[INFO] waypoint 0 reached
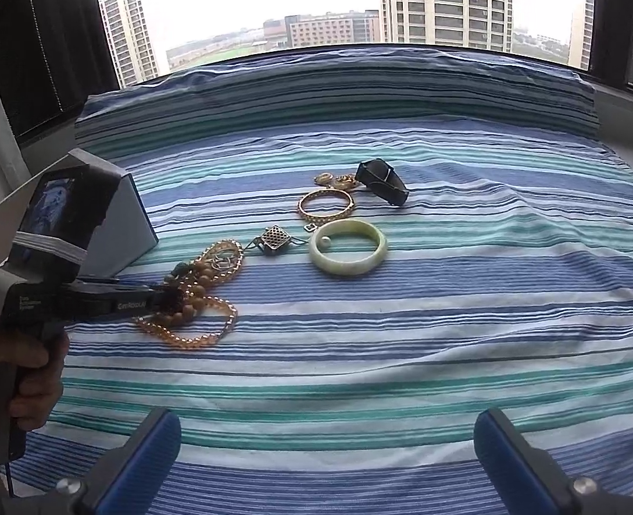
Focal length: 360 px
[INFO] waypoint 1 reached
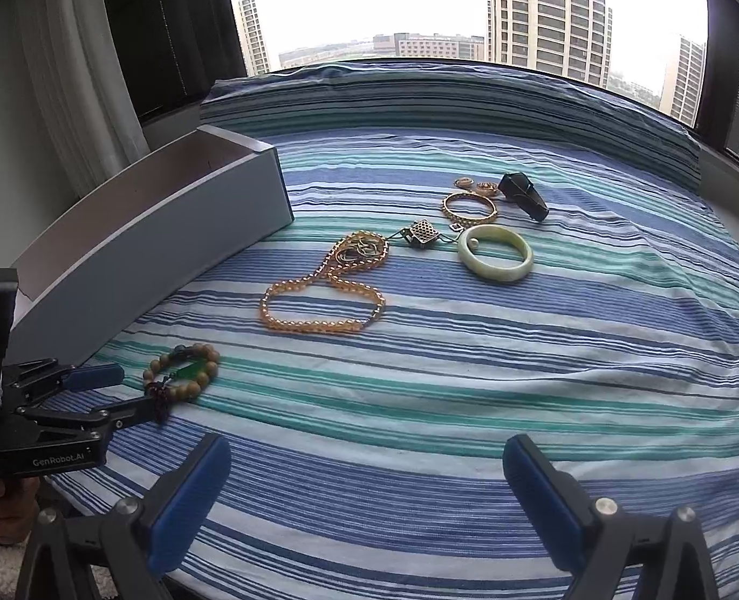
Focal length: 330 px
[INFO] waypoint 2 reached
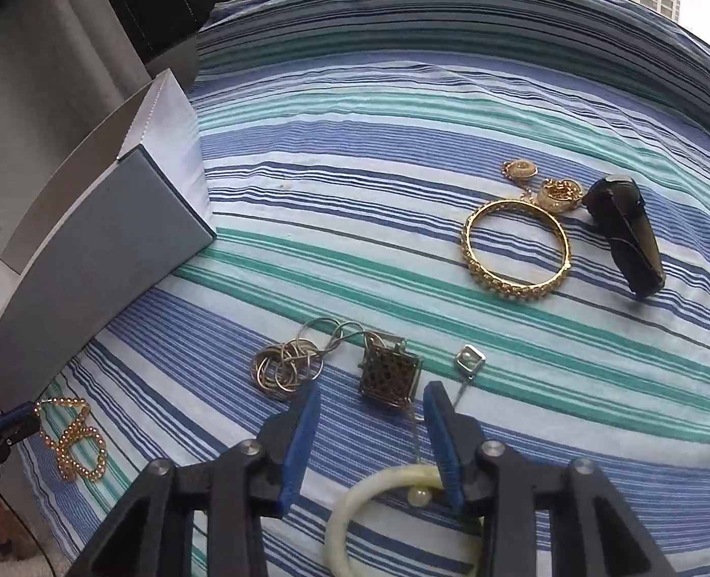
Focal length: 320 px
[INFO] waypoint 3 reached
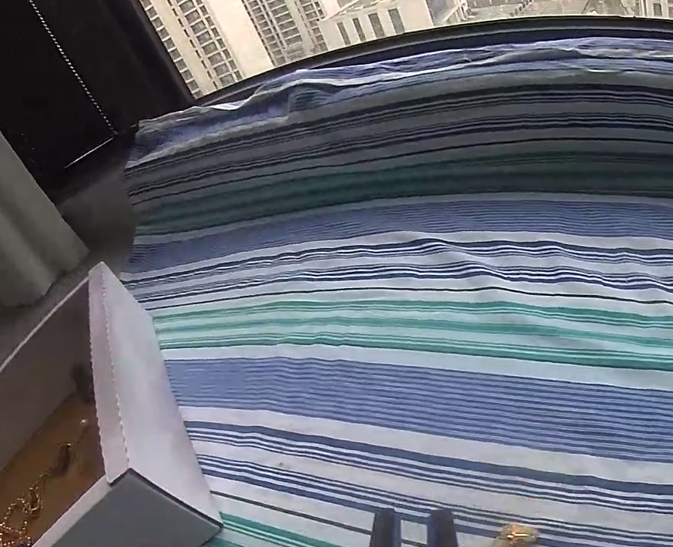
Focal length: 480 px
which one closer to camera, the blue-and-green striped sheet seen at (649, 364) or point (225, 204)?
The blue-and-green striped sheet seen at (649, 364)

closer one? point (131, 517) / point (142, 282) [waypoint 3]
Point (131, 517)

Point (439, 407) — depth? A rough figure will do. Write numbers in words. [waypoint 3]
Twelve inches

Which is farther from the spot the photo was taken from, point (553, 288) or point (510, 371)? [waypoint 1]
Point (553, 288)

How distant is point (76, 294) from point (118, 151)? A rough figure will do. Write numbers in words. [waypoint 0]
Twenty-seven inches

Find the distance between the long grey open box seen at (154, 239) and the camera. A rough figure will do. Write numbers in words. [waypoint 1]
Eleven inches

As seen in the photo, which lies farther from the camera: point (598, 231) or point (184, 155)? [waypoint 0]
Point (184, 155)

